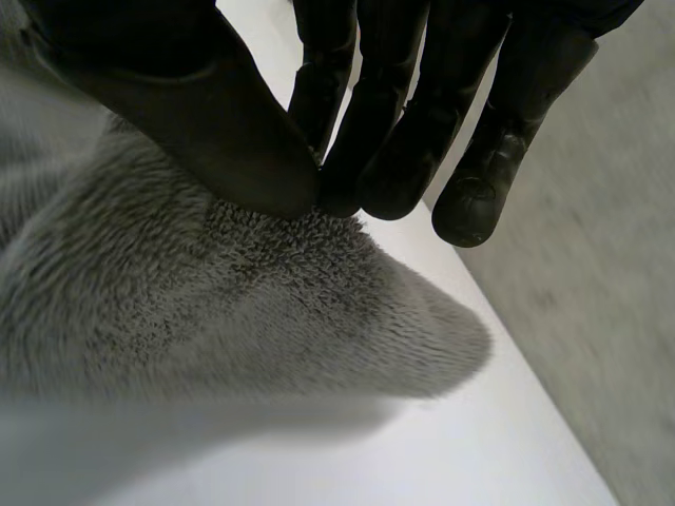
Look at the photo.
less depth (the table at pixel <475, 454> vs the spot at <650, 339>) = the table at pixel <475, 454>
the spot at <519, 421>/the spot at <534, 348> closer to camera = the spot at <519, 421>
depth to the spot at <567, 395> = 57.5 cm
